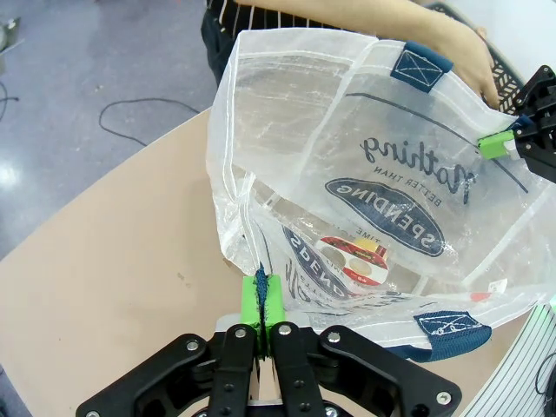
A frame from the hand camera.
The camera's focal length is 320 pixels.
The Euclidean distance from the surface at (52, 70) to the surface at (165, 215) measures 1.865 metres.
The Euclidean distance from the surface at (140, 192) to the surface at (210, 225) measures 0.103 metres.
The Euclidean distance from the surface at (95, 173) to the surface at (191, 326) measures 1.269 metres.
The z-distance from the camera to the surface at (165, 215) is 0.377 metres.
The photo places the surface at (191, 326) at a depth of 0.347 metres.
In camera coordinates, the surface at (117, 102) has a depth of 1.430 metres.
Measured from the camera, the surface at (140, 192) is 0.379 metres away.
